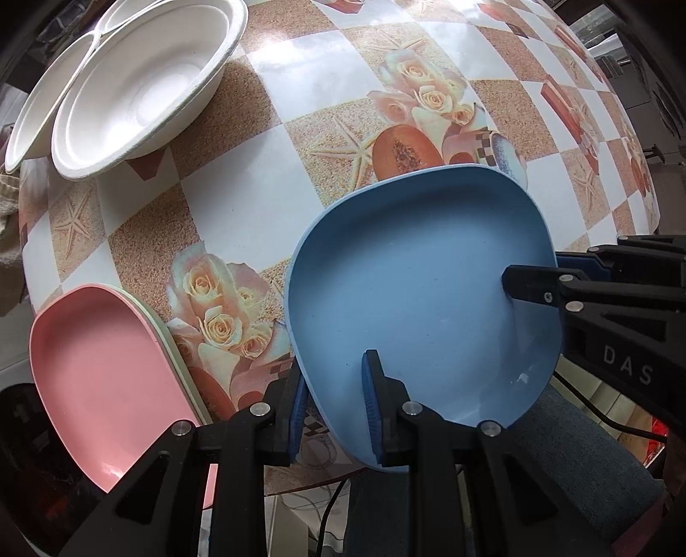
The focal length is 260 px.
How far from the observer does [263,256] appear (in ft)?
0.44

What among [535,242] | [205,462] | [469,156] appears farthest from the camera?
[469,156]

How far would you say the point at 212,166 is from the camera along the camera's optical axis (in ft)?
0.41

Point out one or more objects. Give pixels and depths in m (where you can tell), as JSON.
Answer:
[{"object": "stacked bowls", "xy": [142, 94]}, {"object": "square plate", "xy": [412, 291], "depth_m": 0.119}]

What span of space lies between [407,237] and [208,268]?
4.13 inches

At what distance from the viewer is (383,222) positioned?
0.359 ft

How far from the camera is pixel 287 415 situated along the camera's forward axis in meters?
0.07

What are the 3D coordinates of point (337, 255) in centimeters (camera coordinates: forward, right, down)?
(11.0, 0.0, -1.5)

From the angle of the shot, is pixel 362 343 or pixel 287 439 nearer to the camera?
pixel 287 439

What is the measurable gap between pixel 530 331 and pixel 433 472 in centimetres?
11.2

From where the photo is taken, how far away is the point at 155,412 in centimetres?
13.8

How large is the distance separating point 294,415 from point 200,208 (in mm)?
119

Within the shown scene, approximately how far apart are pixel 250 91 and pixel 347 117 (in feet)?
0.21

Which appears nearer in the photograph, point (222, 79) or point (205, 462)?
point (205, 462)

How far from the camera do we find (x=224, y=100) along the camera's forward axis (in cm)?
11.9

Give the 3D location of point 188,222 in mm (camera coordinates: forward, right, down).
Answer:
(128, -84, -39)

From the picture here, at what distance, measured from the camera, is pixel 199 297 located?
134mm

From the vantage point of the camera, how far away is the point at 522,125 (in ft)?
0.43
